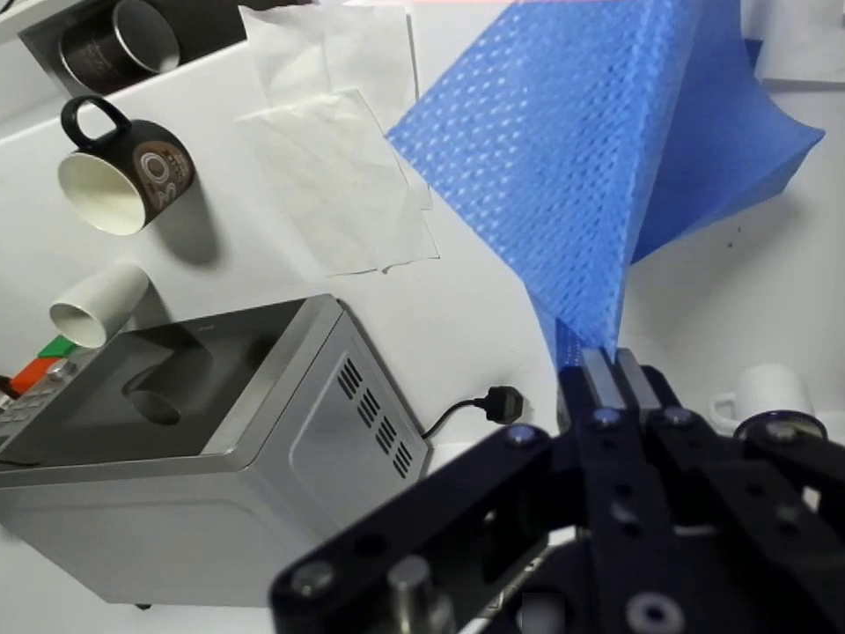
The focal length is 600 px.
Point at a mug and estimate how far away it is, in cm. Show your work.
Location: (128, 173)
Edge pixels: (90, 223), (140, 120)
Size in pixels = √((140 − 90)² + (223 − 120)²) = 114 px
True size ≈ 11.8 cm
Depth = focal length × true size ÷ size in pixels = 600 × 11.8 ÷ 114 = 62.1 cm
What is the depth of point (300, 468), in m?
0.606
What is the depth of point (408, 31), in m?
0.518
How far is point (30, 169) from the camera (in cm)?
69.4
